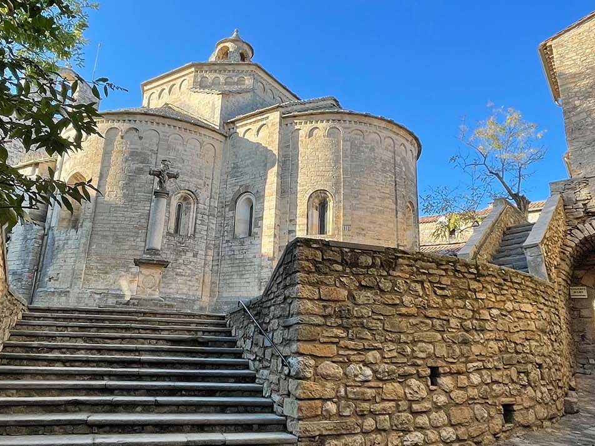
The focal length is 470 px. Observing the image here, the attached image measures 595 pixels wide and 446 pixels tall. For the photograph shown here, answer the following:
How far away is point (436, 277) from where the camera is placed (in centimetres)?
524

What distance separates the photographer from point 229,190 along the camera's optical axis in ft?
51.0

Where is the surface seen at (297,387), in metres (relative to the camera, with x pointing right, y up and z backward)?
(0.01, -1.49, -4.25)

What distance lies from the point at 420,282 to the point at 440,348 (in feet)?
2.46

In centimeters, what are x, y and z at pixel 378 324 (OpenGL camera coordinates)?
(83, -103, -475)

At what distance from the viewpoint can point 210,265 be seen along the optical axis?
47.8 feet

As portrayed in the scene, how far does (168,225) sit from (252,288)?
3.21 metres

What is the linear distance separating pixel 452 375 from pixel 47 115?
4.52m

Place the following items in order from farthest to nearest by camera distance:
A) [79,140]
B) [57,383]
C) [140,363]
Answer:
[140,363] → [57,383] → [79,140]

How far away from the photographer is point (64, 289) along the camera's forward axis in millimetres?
13445

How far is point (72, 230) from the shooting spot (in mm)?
14041

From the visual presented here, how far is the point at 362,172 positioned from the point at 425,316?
975 centimetres

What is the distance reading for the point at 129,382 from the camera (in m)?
4.90

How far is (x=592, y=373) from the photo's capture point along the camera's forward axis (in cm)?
841

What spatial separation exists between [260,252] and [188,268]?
2175mm

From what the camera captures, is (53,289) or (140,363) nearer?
(140,363)

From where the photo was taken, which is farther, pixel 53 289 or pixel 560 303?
pixel 53 289

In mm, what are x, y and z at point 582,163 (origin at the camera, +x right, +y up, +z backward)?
(8123, 1686, -12985)

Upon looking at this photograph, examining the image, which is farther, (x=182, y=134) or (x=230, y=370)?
(x=182, y=134)

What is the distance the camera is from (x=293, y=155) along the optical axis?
14904mm

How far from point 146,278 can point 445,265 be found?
9.62 metres

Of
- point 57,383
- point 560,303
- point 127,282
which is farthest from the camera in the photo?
point 127,282

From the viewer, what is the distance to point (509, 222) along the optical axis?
9653 millimetres
